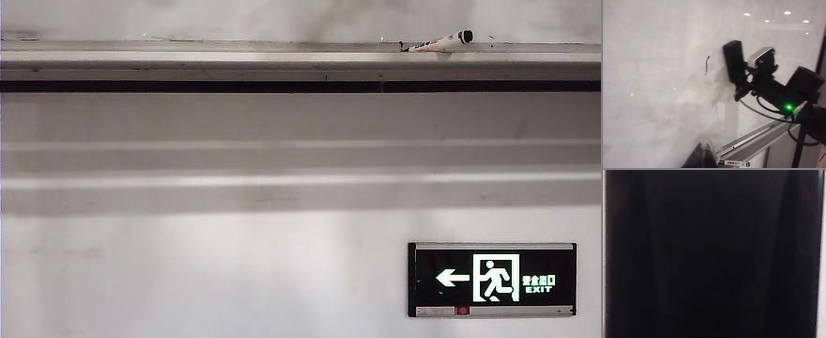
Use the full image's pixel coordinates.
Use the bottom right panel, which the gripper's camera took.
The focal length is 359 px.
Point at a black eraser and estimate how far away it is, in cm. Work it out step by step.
Position in the image: (714, 261)
Endpoints: (606, 264), (818, 269)
Apparent size = √((818 - 606)² + (269 - 264)²) = 212 px
Actual size ≈ 4.9 cm
Depth = focal length × actual size / apparent size = 359 × 4.9 / 212 = 8.3 cm
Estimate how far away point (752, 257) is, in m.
0.085
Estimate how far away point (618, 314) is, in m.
0.083
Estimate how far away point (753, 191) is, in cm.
8.3
